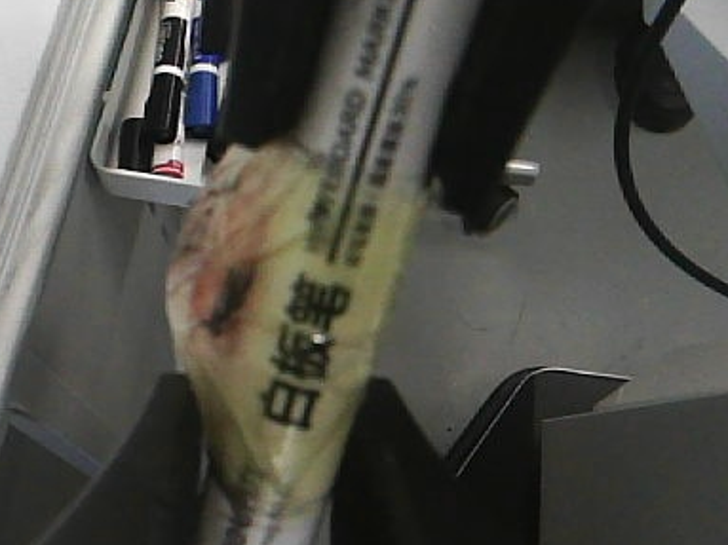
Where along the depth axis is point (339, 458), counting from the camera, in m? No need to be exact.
0.10 m.
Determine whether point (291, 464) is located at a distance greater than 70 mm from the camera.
Yes.
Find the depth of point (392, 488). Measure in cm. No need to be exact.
9 cm.
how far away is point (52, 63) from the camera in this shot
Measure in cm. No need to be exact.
26 cm.
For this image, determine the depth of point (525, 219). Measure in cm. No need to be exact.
122 cm.
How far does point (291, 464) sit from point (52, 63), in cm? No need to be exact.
19 cm.
